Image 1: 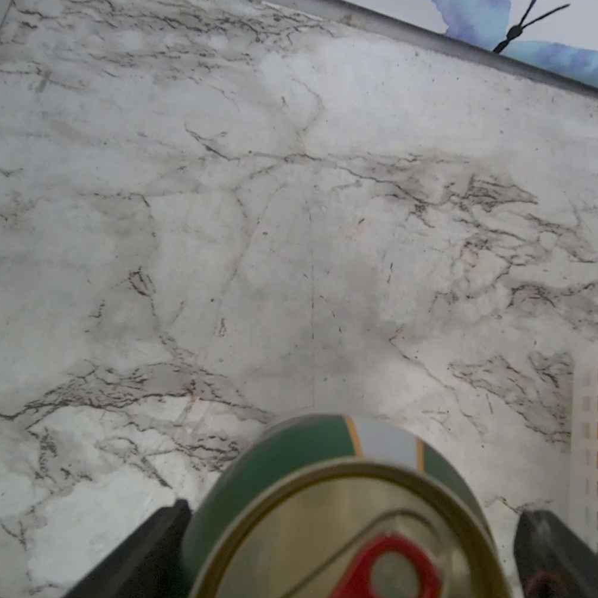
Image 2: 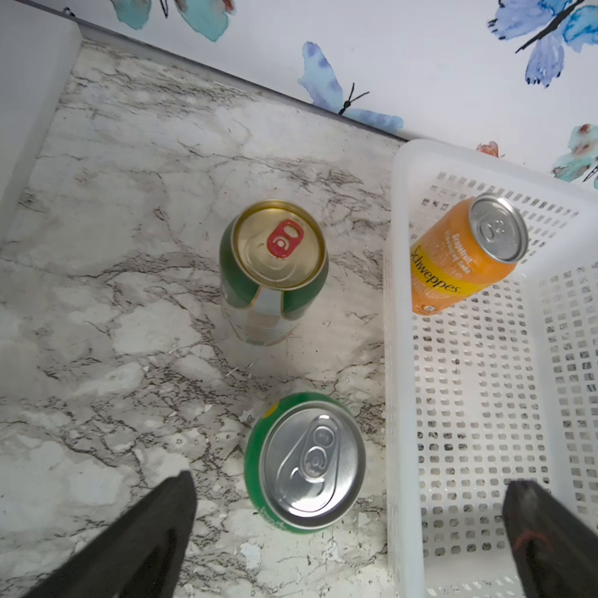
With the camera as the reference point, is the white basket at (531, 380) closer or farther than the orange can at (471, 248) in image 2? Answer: Farther.
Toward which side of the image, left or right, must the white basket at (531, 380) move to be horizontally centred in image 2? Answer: Left.
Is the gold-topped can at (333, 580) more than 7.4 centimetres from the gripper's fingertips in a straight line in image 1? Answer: No.
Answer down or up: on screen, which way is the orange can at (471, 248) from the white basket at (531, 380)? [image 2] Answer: Up.
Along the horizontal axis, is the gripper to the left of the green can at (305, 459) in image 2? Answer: No.
